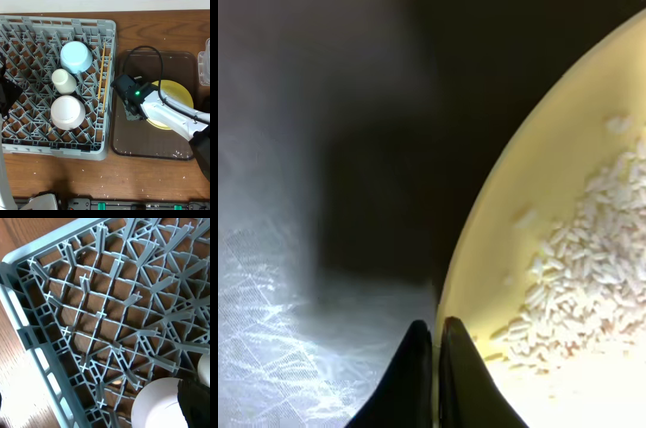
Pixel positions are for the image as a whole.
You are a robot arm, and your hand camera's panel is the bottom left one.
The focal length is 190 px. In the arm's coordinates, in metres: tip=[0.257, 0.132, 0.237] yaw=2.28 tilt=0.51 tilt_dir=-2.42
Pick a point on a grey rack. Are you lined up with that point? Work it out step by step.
Grey rack: at (90, 323)
Going straight down, the gripper lands at: (86, 351)
Offset right in the image ≈ 0.008 m
Offset up in the image ≈ 0.047 m
Image right, in the arm's axes = (cos(yaw), sin(yaw)) = (cos(2.28), sin(2.28)) = (-0.651, 0.759)
Image up, in the arm's axes = (-sin(yaw), cos(yaw)) = (-0.759, -0.651)
Move = offset right × image right + offset up × image up = 0.008 × (-0.651, 0.759) + 0.047 × (-0.759, -0.651) = (-0.041, -0.025) m
New position = tip + move = (0.257, 0.132) + (-0.041, -0.025) = (0.216, 0.107) m
Distance to move = √((-0.041)² + (-0.025)²) = 0.048 m
Lined up (within 0.02 m)? 0.048 ≥ 0.02, so no
